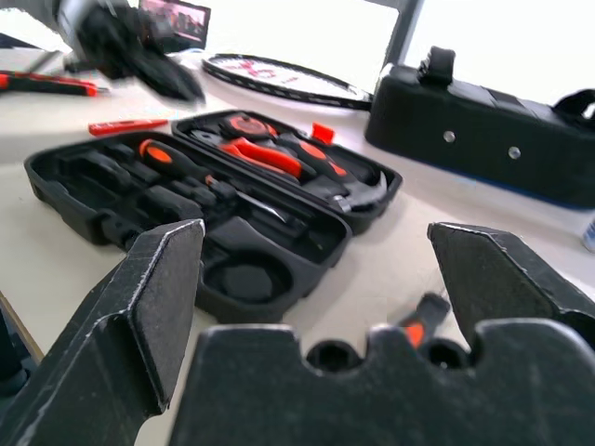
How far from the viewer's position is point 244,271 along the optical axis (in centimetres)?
23.7

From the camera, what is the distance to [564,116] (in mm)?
461

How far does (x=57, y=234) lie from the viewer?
24.3 cm

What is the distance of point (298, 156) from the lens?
0.394 meters

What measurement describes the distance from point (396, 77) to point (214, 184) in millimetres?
314

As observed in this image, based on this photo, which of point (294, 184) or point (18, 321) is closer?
point (18, 321)

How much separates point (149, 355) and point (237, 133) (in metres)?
0.372

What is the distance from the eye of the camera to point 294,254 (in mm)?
252

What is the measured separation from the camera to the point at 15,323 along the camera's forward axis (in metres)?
0.188

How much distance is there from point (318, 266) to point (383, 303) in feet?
0.171

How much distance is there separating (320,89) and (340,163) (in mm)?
356

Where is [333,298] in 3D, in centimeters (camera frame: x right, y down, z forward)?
(2.7, 5.2, 24.6)

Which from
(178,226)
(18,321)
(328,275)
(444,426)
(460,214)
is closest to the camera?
(444,426)

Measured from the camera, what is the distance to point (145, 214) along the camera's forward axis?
26.8 centimetres

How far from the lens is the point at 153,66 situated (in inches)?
13.06

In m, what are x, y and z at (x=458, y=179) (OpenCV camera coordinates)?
(0.228, -0.056, 0.505)

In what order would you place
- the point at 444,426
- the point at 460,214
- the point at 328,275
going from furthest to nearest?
the point at 460,214 → the point at 328,275 → the point at 444,426

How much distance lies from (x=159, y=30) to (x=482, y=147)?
0.394 m

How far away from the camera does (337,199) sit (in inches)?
12.81

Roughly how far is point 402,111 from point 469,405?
18.92 inches

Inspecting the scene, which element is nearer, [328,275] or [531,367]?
[531,367]

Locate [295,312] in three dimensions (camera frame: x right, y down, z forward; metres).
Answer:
(0.001, 0.057, 0.229)

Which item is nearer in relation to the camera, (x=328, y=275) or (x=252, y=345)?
(x=252, y=345)
